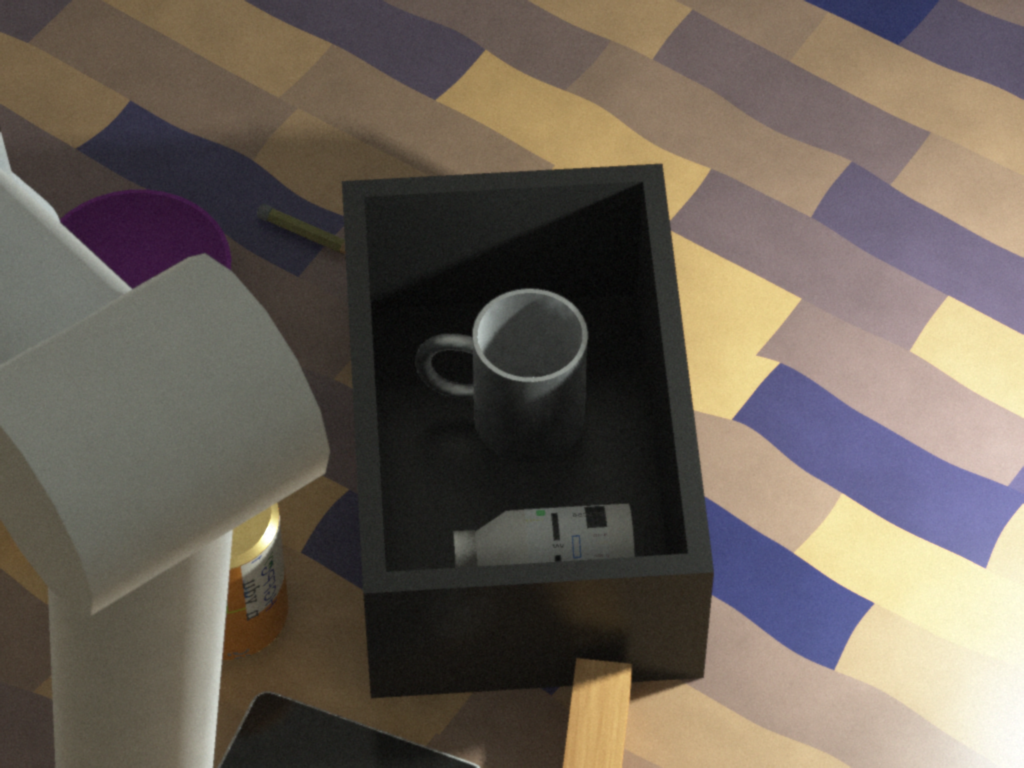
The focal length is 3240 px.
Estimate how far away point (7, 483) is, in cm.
122.0
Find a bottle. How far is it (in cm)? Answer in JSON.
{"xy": [548, 536], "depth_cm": 193.5}
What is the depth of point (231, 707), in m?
1.928
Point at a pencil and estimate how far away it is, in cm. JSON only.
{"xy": [301, 228], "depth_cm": 212.5}
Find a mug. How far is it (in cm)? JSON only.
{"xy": [525, 350], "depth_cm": 204.2}
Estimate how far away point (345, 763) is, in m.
1.897
